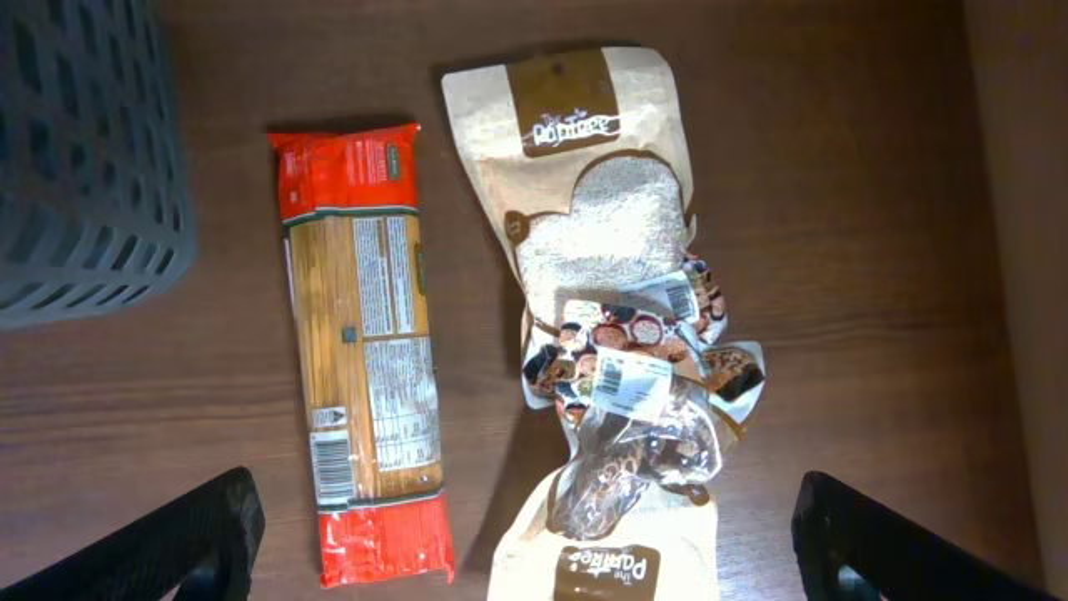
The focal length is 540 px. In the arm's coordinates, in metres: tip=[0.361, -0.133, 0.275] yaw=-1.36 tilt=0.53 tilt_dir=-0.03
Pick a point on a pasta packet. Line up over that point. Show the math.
Pasta packet: pixel (364, 351)
Going straight down, the gripper lands at: (472, 382)
Error right in the image ≈ -0.068 m
Error up in the image ≈ 0.021 m
Image right, in the arm's axes = (cos(yaw), sin(yaw)) = (cos(-1.36), sin(-1.36)) = (0.209, -0.978)
Image up, in the arm's axes = (-sin(yaw), cos(yaw)) = (0.978, 0.209)
Move = error right × image right + error up × image up = -0.068 × (0.209, -0.978) + 0.021 × (0.978, 0.209) = (0.006, 0.071) m
New position = tip + move = (0.361, -0.133) + (0.006, 0.071) = (0.367, -0.062) m
Distance to move = √(0.006² + 0.071²) = 0.071 m
Lined up to begin with (within 0.02 m)? 0.071 ≥ 0.02, so no
